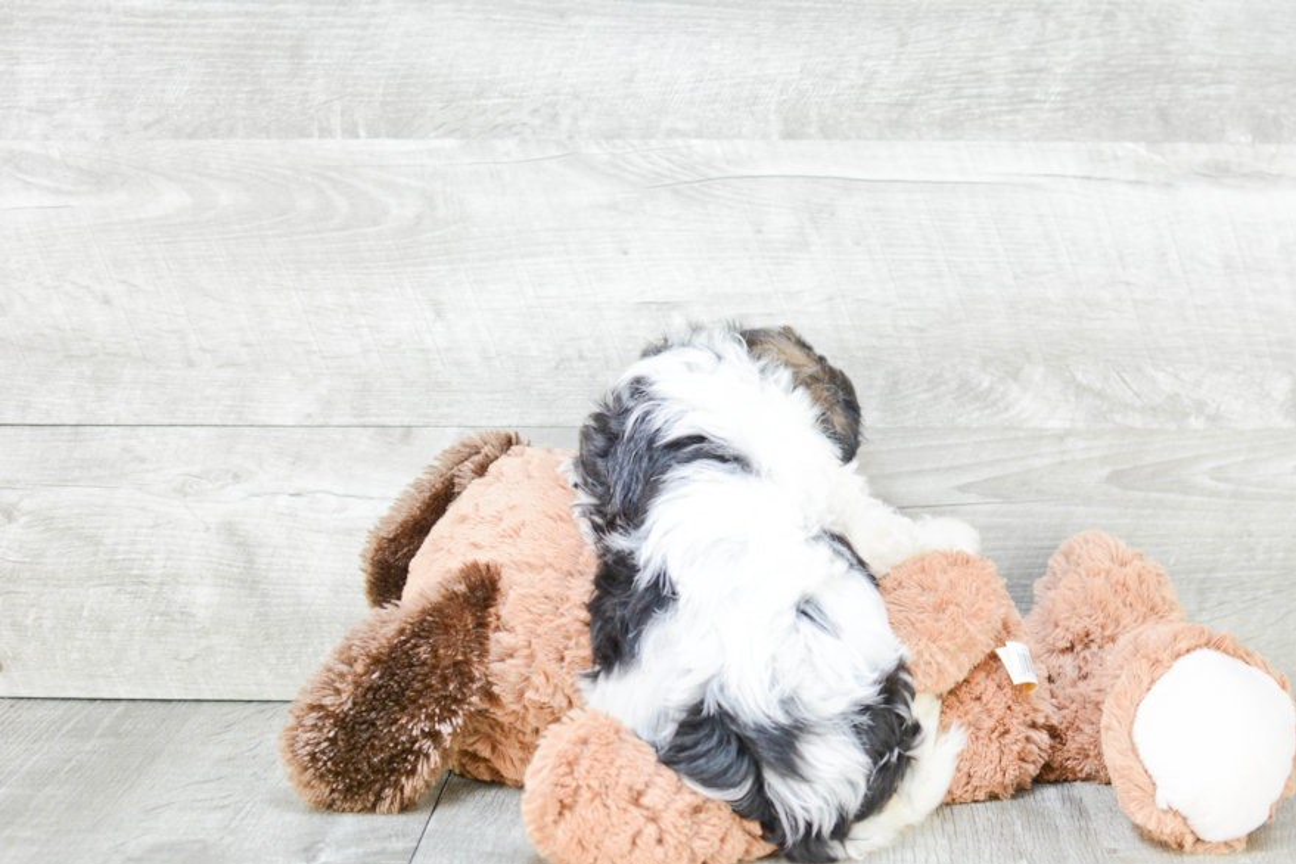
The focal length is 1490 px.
how long is the brown plush dog toy at pixel (627,810)
45.4 cm.
distance camera the black and white puppy at pixel (758,590)
65.4 cm.
How wide is the brown plush dog toy at pixel (627,810), so I know how far to open the claw?
20.9 cm.
